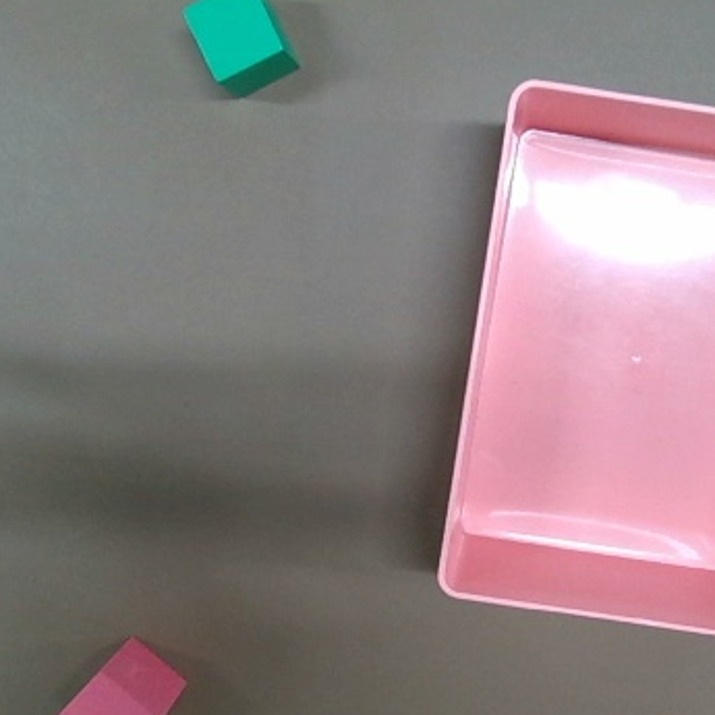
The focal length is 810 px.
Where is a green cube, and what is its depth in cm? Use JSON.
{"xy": [235, 30], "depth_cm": 50.4}
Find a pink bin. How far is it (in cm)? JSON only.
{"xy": [691, 258], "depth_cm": 57.1}
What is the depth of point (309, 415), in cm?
61.1
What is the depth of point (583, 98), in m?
0.47
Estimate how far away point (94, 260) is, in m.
0.59
